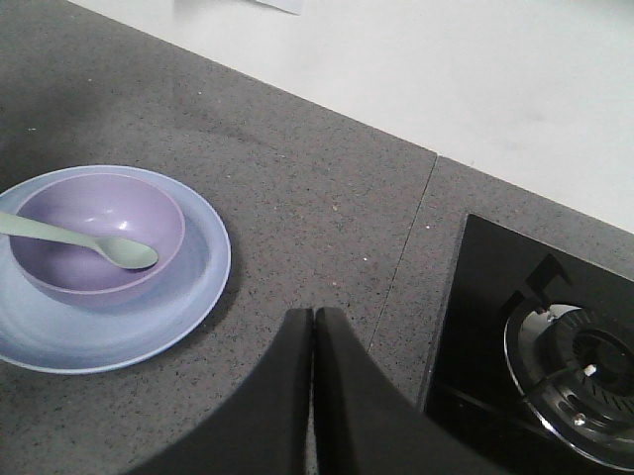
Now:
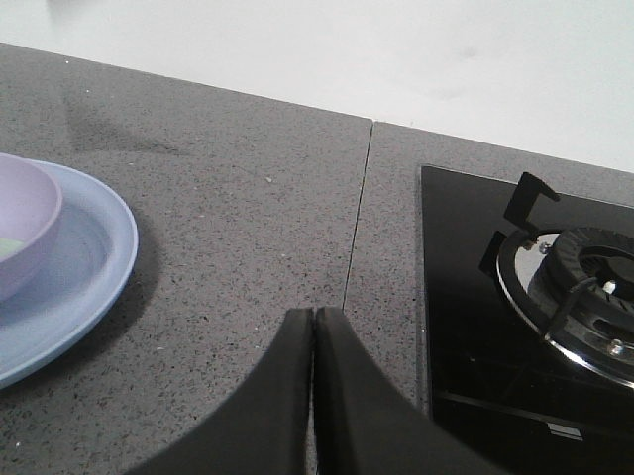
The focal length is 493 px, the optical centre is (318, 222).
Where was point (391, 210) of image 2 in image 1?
[431, 254]
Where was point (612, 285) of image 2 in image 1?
[593, 368]
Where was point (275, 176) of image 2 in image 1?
[341, 205]
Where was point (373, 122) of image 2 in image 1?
[438, 156]
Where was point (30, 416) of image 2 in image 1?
[147, 382]
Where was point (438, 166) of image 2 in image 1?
[483, 216]
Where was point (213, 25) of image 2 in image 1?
[313, 49]
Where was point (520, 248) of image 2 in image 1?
[532, 312]
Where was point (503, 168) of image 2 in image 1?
[544, 225]
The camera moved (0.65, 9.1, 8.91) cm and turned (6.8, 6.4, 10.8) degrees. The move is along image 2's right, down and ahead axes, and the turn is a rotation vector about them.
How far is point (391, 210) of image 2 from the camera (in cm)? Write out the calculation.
Same point in image 1: (431, 254)
Lens distortion: small
Corrected for the turn = (431, 254) rotated by (-6.8, -6.4, -10.8) degrees = (385, 295)
Disparity in y = 295 - 210 = 85 px
Pixels from centre = 295 - 222 = 73 px
Depth = (focal length · move down - pixels from centre · move ahead) / disparity = (493 · 9.1 - 73 · 8.91) / 85 = (4486.3 - 650.43) / 85 = 3835.87 / 85 = 45.1 cm
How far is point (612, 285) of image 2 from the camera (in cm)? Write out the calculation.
Same point in image 1: (593, 368)
Lens distortion: small
Corrected for the turn = (593, 368) rotated by (-6.8, -6.4, -10.8) degrees = (560, 374)
Disparity in y = 374 - 285 = 89 px
Pixels from centre = 374 - 222 = 152 px
Depth = (focal length · move down - pixels from centre · move ahead) / disparity = (493 · 9.1 - 152 · 8.91) / 89 = (4486.3 - 1354.32) / 89 = 3131.98 / 89 = 35.2 cm
